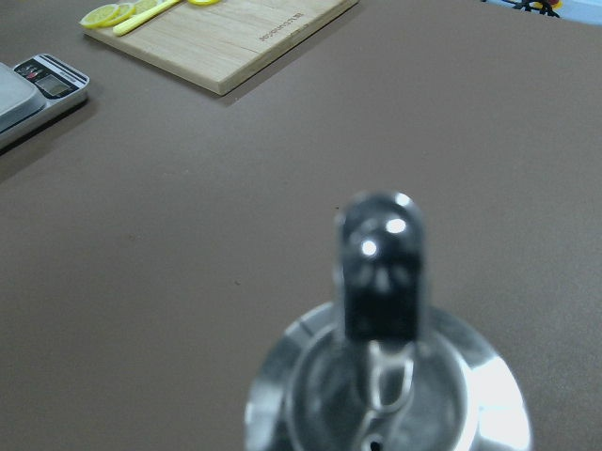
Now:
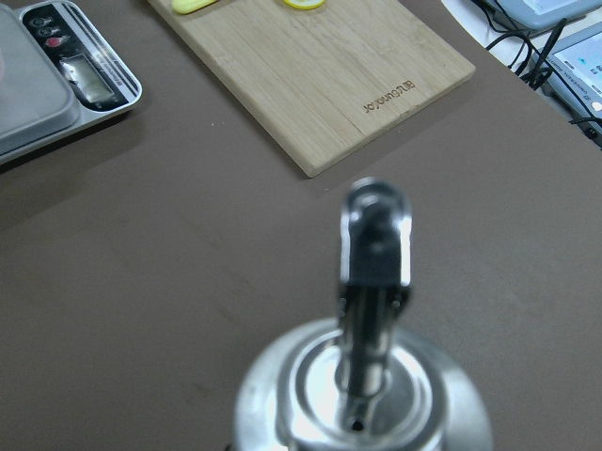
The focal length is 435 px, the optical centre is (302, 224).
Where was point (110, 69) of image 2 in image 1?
[67, 75]
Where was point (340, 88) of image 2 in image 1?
[241, 35]
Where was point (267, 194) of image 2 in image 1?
[188, 114]
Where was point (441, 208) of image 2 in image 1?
[336, 81]
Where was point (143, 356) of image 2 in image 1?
[88, 227]
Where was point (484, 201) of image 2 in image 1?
[377, 66]
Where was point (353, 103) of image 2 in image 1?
[251, 39]
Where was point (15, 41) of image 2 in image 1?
[2, 76]
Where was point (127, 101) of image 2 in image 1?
[78, 88]
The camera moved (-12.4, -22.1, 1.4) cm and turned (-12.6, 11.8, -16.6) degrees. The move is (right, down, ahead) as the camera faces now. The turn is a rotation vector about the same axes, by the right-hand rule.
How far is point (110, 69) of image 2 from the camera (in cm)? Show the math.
In image 1: (67, 75)
Lens distortion: small
With the camera's turn undone = (67, 75) rotated by (12.6, -11.8, 16.6) degrees = (-22, -175)
Shift in y = -175 - 69 = -244 px
Pixels from centre = -175 - 224 = -399 px
Depth = (focal length * move down - pixels from centre * move ahead) / shift = (435 * (-22.1) - (-399) * 1.4) / (-244) = (-9613.5 - (-558.6)) / (-244) = -9054.9 / (-244) = 37.1 cm
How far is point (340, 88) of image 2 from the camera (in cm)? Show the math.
In image 1: (241, 35)
Lens distortion: small
With the camera's turn undone = (241, 35) rotated by (12.6, -11.8, 16.6) degrees = (215, -130)
Shift in y = -130 - 88 = -218 px
Pixels from centre = -130 - 224 = -354 px
Depth = (focal length * move down - pixels from centre * move ahead) / shift = (435 * (-22.1) - (-354) * 1.4) / (-218) = (-9613.5 - (-495.6)) / (-218) = -9117.9 / (-218) = 41.8 cm
